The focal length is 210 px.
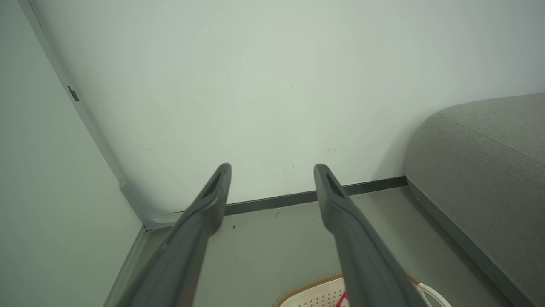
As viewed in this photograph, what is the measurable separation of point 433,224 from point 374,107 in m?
0.408

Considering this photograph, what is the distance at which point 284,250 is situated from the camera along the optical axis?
2.027 feet

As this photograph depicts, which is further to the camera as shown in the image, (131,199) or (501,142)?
(131,199)

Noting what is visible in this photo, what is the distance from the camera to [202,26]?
0.455 metres

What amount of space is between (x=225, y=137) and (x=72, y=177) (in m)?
0.364

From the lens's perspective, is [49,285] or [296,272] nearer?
[49,285]

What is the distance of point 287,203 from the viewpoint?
0.755m

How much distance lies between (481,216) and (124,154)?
91.4cm

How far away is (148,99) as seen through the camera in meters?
0.524

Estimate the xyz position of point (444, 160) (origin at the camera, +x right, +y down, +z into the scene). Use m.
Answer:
(0.435, -0.007, 0.513)

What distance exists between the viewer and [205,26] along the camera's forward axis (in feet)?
1.497

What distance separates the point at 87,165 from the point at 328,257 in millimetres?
672

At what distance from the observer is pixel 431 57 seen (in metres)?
0.535

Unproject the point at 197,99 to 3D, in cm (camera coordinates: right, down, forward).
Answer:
(-19.6, -16.5, 53.7)

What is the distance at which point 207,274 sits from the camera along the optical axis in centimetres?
57.6

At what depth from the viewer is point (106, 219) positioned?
517mm

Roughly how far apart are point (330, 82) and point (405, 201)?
1.632 ft

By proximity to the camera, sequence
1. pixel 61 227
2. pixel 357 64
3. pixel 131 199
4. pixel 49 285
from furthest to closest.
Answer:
pixel 131 199, pixel 357 64, pixel 61 227, pixel 49 285

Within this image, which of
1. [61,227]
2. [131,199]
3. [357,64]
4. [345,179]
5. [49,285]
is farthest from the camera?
[345,179]

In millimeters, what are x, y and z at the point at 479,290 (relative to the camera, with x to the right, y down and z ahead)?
(496, 307, 463)

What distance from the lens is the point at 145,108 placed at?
0.534 metres

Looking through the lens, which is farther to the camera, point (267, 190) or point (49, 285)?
point (267, 190)
